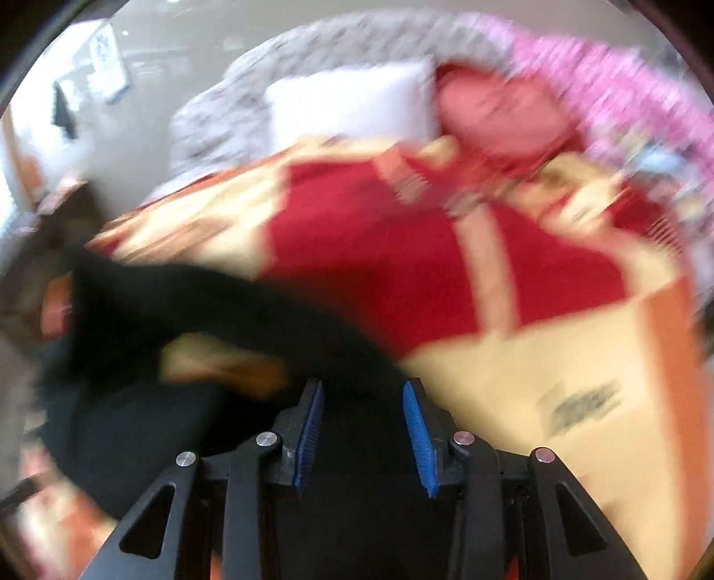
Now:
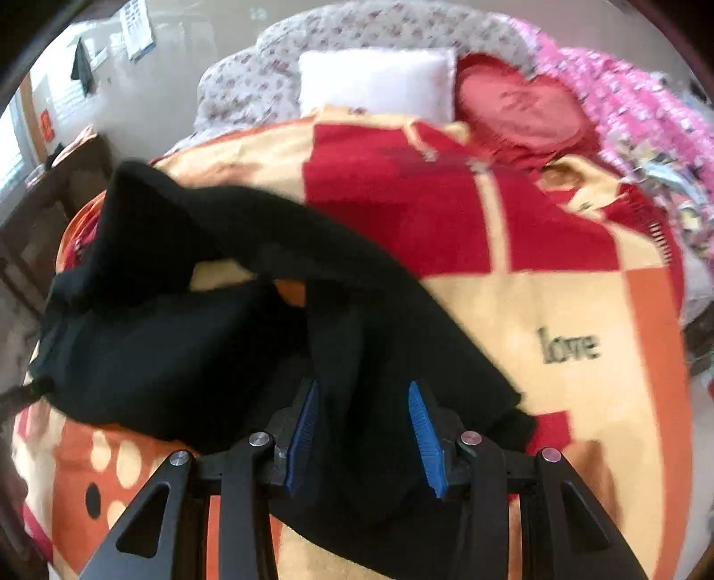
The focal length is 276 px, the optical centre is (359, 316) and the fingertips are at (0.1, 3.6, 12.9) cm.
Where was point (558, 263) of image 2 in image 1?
[561, 308]
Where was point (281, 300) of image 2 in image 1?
[253, 389]
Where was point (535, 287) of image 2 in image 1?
[538, 341]
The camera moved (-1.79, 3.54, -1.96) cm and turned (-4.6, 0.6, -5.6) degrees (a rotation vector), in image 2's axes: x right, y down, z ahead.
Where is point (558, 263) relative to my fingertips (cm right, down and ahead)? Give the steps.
Match in image 1: (561, 308)
Lens distortion: too large to triangulate
Depth by eye ≈ 16.5 cm
Right of the camera ≈ 14.9 cm
Down from the camera ≈ -4.0 cm
From the fingertips = (right, down, depth) − fingertips = (14.9, -4.0, 16.5) − (0.1, 3.6, 12.9) = (14.8, -7.6, 3.6) cm
Is that point where the fingertips would close? no
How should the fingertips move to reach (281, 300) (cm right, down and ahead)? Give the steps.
Match in image 1: (253, 389)
Lens distortion: too large to triangulate
Depth by eye ≈ 17.0 cm
Right of the camera = (x − centre x) × depth / focal length = (281 − 359) × 17.0 / 276 = -4.8 cm
Down from the camera = (y − centre y) × depth / focal length = (300 − 316) × 17.0 / 276 = -1.0 cm
From the fingertips = (right, down, depth) − fingertips = (-4.8, -1.0, 17.0) − (0.1, 3.6, 12.9) = (-4.9, -4.6, 4.1) cm
Is that point where the fingertips would close? no
